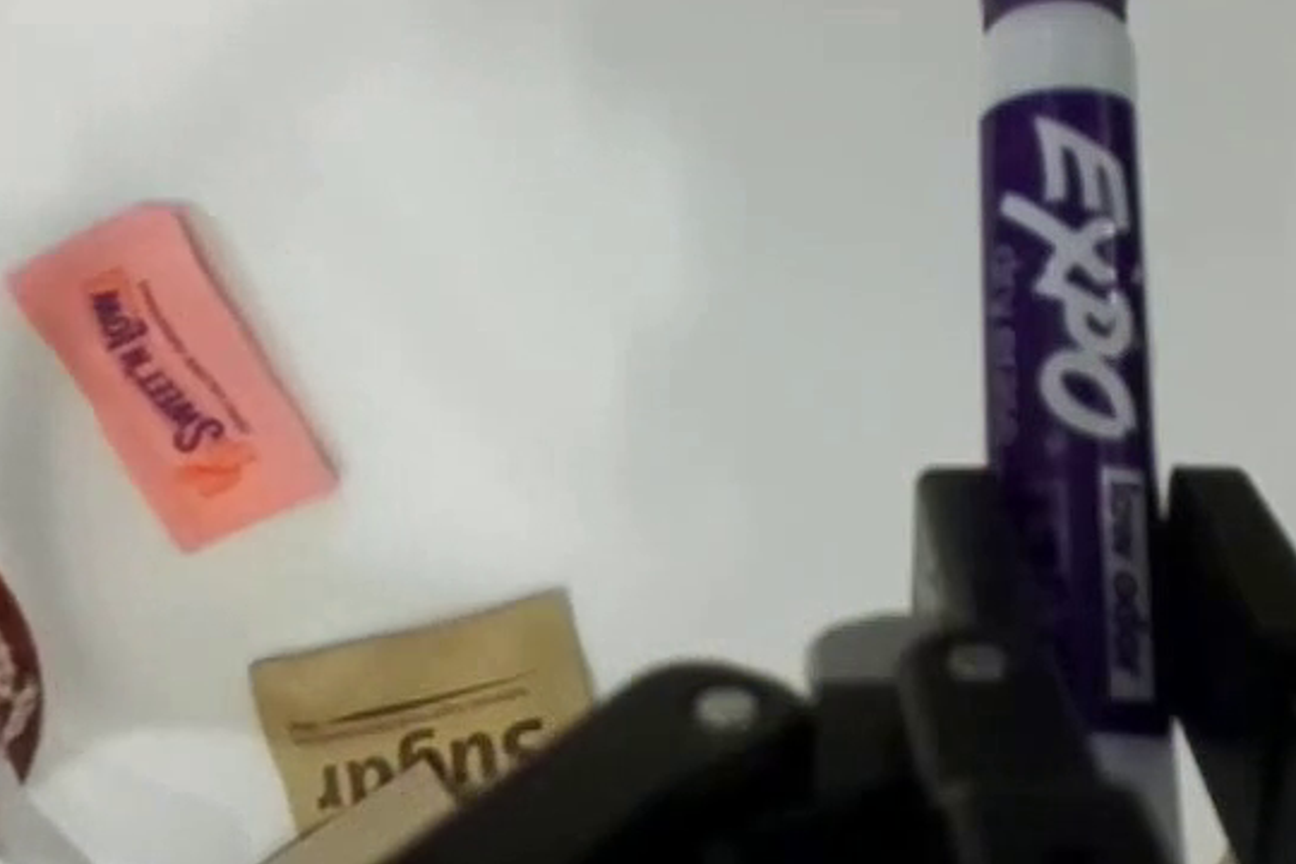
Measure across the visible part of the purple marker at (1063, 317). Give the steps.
Real size ≈ 1.6 cm
Endpoints: (985, 321), (1146, 313)
Apparent size = √((1146 - 985)² + (321 - 313)²) = 161 px
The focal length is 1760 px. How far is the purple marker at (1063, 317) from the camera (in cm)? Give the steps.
Distance = focal length × real size / apparent size = 1760 × 1.6 / 161 = 17.5 cm
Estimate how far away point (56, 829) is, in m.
0.314
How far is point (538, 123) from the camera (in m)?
0.306
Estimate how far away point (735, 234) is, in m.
0.313
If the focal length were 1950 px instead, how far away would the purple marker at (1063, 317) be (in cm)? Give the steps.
Distance = focal length × real size / apparent size = 1950 × 1.6 / 161 = 19.4 cm
